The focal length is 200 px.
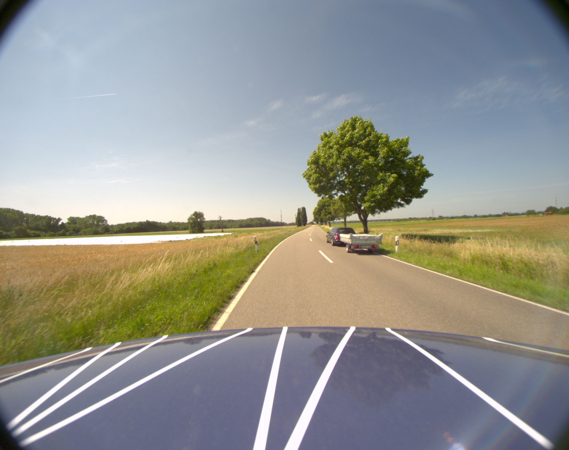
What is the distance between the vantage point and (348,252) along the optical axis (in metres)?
12.2

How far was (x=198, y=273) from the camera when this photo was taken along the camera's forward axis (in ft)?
22.1

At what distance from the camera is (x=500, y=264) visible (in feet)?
21.0

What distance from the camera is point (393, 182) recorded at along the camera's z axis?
16.2 m

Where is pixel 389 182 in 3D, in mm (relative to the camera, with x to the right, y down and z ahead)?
(8552, -3693, 16505)

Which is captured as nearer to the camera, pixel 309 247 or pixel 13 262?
pixel 309 247

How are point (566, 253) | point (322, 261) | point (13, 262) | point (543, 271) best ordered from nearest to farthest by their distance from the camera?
1. point (543, 271)
2. point (322, 261)
3. point (566, 253)
4. point (13, 262)

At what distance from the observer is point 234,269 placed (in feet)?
22.7

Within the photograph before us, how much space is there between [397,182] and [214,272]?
55.4 feet

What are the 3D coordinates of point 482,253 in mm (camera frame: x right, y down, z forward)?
(7102, 963, 7222)

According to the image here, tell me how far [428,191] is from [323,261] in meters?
15.8

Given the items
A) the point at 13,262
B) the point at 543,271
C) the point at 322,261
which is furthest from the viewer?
the point at 13,262

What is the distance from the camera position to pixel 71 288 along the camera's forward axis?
642cm

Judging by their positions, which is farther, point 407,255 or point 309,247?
point 309,247

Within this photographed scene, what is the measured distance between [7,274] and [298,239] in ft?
68.7

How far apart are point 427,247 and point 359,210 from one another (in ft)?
35.3

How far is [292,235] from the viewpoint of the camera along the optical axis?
104 feet

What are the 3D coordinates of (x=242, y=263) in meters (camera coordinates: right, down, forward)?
(-1.76, 1.46, 8.11)

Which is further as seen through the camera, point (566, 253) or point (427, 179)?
point (427, 179)

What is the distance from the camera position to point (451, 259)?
8.65 meters

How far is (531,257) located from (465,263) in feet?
5.49

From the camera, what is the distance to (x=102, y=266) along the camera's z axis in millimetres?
11918

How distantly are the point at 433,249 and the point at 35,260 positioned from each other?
2973 cm
